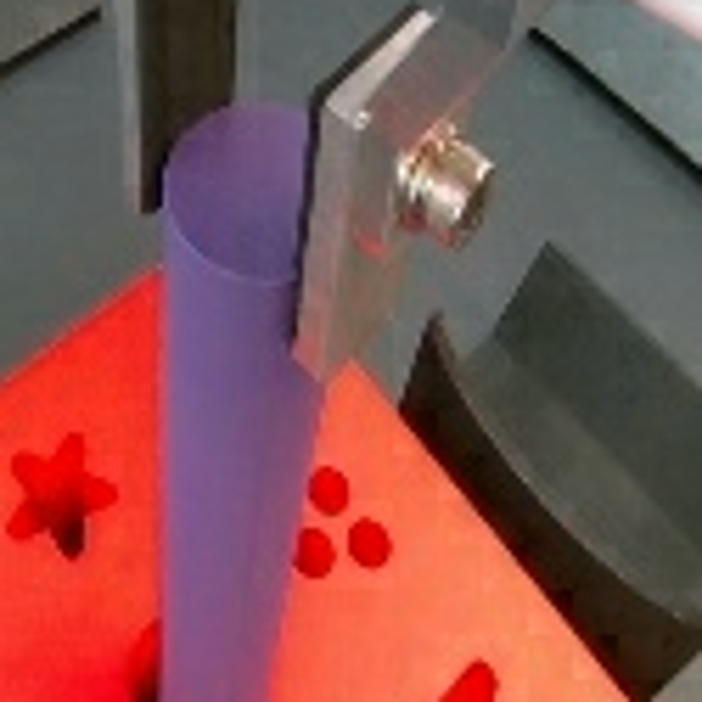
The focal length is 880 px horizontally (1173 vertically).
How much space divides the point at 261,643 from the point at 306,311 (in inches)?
4.21

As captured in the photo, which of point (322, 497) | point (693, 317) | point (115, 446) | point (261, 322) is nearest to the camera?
point (261, 322)

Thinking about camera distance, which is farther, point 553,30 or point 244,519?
point 553,30

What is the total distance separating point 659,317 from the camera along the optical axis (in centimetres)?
44.7

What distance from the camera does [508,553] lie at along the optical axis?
1.101ft

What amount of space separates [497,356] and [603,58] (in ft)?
0.559

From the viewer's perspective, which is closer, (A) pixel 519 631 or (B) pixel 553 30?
(A) pixel 519 631

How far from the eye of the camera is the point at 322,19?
50.3cm

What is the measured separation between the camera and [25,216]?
398 mm

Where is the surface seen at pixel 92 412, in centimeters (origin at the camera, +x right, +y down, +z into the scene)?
(-9.1, 1.6, 30.0)

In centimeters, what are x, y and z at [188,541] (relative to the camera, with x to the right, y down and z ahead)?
(-3.8, 3.3, 20.1)

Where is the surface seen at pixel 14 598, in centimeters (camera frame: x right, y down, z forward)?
(-10.6, 5.9, 26.3)

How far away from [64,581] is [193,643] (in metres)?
0.066

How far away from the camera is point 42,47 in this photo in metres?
0.452

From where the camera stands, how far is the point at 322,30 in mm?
499

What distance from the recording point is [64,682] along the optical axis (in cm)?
25.5

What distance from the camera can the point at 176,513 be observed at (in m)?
0.198

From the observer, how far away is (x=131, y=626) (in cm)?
26.7

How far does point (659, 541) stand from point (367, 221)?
286 millimetres

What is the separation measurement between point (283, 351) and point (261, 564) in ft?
0.191

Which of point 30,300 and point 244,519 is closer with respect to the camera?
point 244,519

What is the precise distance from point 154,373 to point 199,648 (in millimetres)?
107

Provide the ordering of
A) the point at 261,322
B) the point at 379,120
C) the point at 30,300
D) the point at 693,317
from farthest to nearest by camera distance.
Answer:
the point at 693,317
the point at 30,300
the point at 261,322
the point at 379,120
